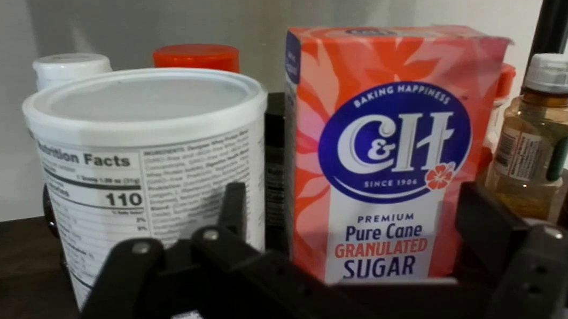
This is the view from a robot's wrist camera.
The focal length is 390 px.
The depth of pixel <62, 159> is 0.14 m.
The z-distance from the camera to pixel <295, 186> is 0.19 m.
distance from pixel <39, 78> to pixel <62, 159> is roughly 0.09 m
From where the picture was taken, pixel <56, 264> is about 0.28 m away.
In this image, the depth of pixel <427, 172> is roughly 0.20 m.
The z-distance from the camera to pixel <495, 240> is 0.13 m.
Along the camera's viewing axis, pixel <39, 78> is 0.21 m out.
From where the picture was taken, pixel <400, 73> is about 0.17 m away.
